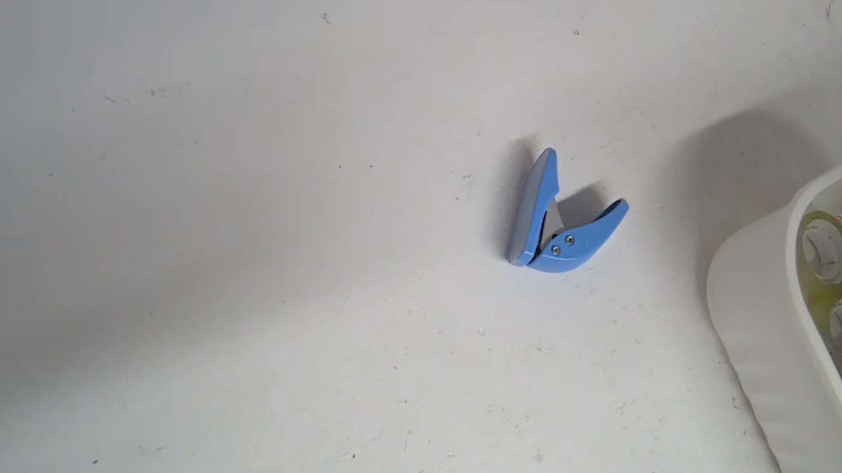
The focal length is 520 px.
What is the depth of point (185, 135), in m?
0.24
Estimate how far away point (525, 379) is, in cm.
25.9
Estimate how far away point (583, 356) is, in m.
0.27
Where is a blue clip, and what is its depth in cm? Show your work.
Location: (553, 247)
Opposite edges: (521, 198), (595, 251)
Span in the image = sqrt((595 - 521)^2 + (251 - 198)^2) = 91 px
Real span ≈ 4.4 cm
Distance from the camera = focal length * real span / span in the image = 520 * 4.4 / 91 = 25.1 cm
